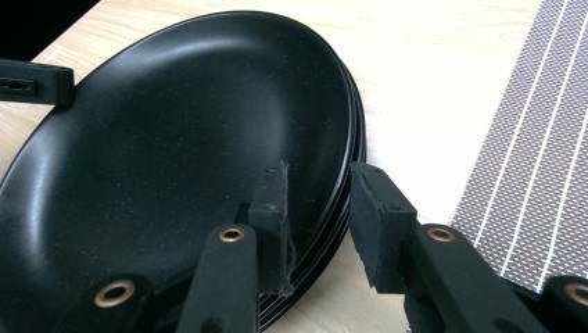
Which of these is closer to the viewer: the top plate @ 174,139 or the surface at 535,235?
surface at 535,235
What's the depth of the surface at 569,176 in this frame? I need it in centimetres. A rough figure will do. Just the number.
14
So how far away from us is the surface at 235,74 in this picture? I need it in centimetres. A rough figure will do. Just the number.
20
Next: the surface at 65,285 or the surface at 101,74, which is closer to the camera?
surface at 65,285
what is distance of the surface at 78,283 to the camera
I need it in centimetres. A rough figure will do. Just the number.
16
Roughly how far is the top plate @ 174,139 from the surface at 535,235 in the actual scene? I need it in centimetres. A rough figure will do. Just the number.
20
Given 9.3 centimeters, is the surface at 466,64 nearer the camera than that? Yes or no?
no
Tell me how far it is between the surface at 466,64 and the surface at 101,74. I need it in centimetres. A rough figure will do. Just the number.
25
